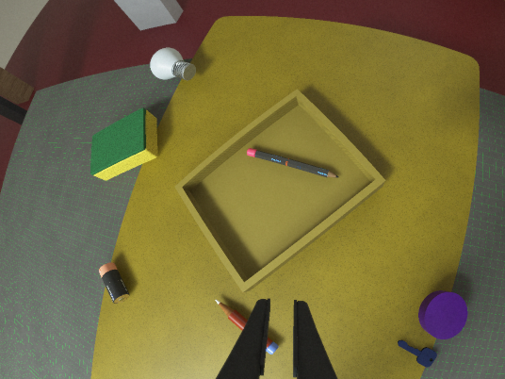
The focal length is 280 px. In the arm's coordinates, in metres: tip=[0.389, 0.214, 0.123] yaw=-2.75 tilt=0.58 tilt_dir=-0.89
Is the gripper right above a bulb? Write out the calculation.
Bulb: at (171, 65)
Where the gripper would land: (318, 280)
Error right in the image ≈ -0.206 m
Error up in the image ≈ 0.279 m
Image right, in the arm's axes = (cos(yaw), sin(yaw)) = (cos(-2.75), sin(-2.75)) = (-0.924, -0.382)
Image up, in the arm's axes = (-sin(yaw), cos(yaw)) = (0.382, -0.924)
Move = error right * image right + error up * image up = -0.206 * (-0.924, -0.382) + 0.279 * (0.382, -0.924) = (0.297, -0.179) m
New position = tip + move = (0.389, 0.214) + (0.297, -0.179) = (0.686, 0.035) m
Distance to move = sqrt(0.297^2 + (-0.179)^2) = 0.347 m
Lined up (within 0.02 m)? 0.347 >= 0.02, so no
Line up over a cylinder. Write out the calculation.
Cylinder: at (443, 314)
Where the gripper would land: (318, 280)
Error right in the image ≈ 0.129 m
Error up in the image ≈ -0.031 m
Image right, in the arm's axes = (cos(yaw), sin(yaw)) = (cos(-2.75), sin(-2.75)) = (-0.924, -0.382)
Image up, in the arm's axes = (-sin(yaw), cos(yaw)) = (0.382, -0.924)
Move = error right * image right + error up * image up = 0.129 * (-0.924, -0.382) + (-0.031) * (0.382, -0.924) = (-0.131, -0.021) m
New position = tip + move = (0.389, 0.214) + (-0.131, -0.021) = (0.258, 0.193) m
Distance to move = sqrt((-0.131)^2 + (-0.021)^2) = 0.133 m
Lined up before moving (within 0.02 m)? 0.133 >= 0.02, so no
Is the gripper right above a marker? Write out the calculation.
Marker: at (240, 322)
Where the gripper would land: (318, 280)
Error right in the image ≈ -0.080 m
Error up in the image ≈ -0.049 m
Image right, in the arm's axes = (cos(yaw), sin(yaw)) = (cos(-2.75), sin(-2.75)) = (-0.924, -0.382)
Image up, in the arm's axes = (-sin(yaw), cos(yaw)) = (0.382, -0.924)
Move = error right * image right + error up * image up = -0.080 * (-0.924, -0.382) + (-0.049) * (0.382, -0.924) = (0.055, 0.076) m
New position = tip + move = (0.389, 0.214) + (0.055, 0.076) = (0.444, 0.290) m
Distance to move = sqrt(0.055^2 + 0.076^2) = 0.094 m
Lined up (within 0.02 m)? 0.094 >= 0.02, so no
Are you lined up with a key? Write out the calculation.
Key: at (420, 354)
Where the gripper would land: (318, 280)
Error right in the image ≈ 0.115 m
Error up in the image ≈ -0.079 m
Image right, in the arm's axes = (cos(yaw), sin(yaw)) = (cos(-2.75), sin(-2.75)) = (-0.924, -0.382)
Image up, in the arm's axes = (-sin(yaw), cos(yaw)) = (0.382, -0.924)
Move = error right * image right + error up * image up = 0.115 * (-0.924, -0.382) + (-0.079) * (0.382, -0.924) = (-0.136, 0.029) m
New position = tip + move = (0.389, 0.214) + (-0.136, 0.029) = (0.253, 0.243) m
Distance to move = sqrt((-0.136)^2 + 0.029^2) = 0.139 m
Lined up (within 0.02 m)? 0.139 >= 0.02, so no
